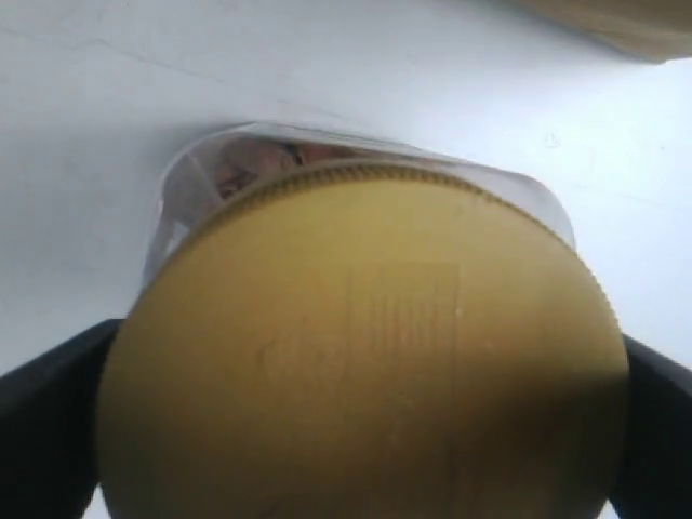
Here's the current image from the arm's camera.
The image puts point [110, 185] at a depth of 23.4 centimeters.
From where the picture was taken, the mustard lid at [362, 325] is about 7.7 centimeters away.
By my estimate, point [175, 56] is 22.6 centimeters from the camera.
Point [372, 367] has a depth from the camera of 7.8 centimeters.
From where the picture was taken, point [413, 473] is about 8.1 centimeters away.
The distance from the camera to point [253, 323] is 7.6 centimeters.
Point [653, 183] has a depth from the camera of 26.6 centimeters.
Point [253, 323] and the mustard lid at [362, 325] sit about 1.6 centimeters from each other.
